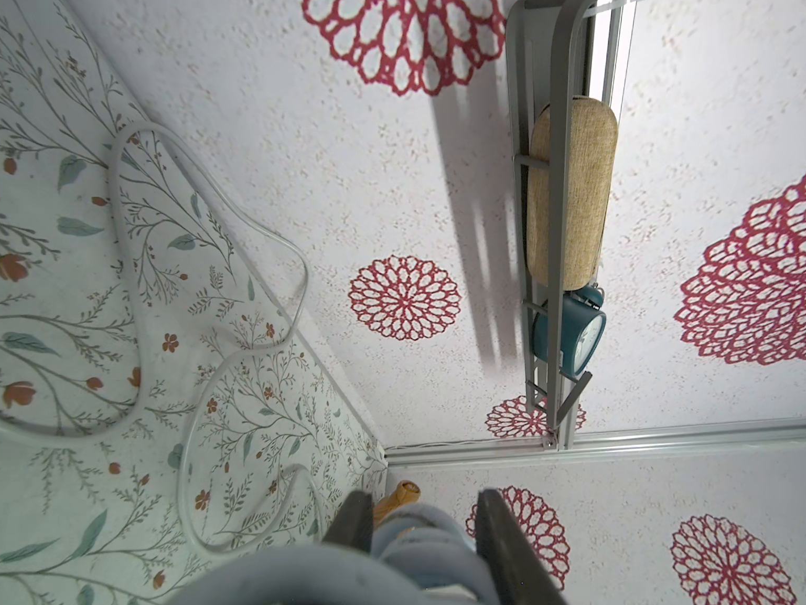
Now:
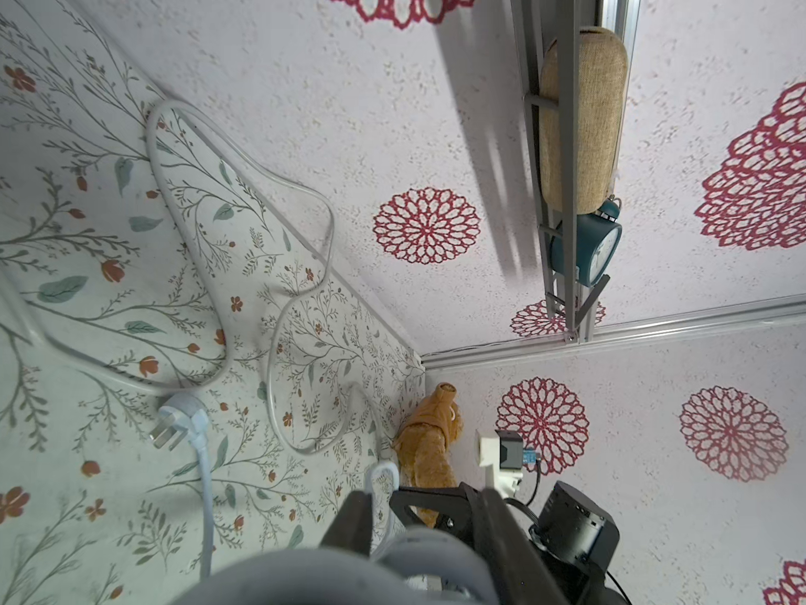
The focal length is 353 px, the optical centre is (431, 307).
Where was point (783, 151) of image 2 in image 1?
[755, 264]
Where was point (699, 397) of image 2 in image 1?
[690, 526]
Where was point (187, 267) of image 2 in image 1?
[118, 288]
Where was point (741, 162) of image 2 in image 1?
[716, 270]
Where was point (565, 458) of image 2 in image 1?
hidden
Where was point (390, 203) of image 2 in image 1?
[369, 268]
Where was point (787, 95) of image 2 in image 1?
[755, 210]
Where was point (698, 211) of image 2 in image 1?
[678, 316]
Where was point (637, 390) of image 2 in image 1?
[622, 511]
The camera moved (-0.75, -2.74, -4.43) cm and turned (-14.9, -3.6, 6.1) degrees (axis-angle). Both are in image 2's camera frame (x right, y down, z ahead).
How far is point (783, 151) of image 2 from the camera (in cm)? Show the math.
In image 1: (755, 264)
Lens distortion: small, but non-square pixels can throw off triangulation
Depth by eye ≈ 43.3 cm
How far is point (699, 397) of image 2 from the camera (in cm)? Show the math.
In image 1: (690, 526)
Lens distortion: small, but non-square pixels can throw off triangulation
Depth by eye ≈ 74.6 cm
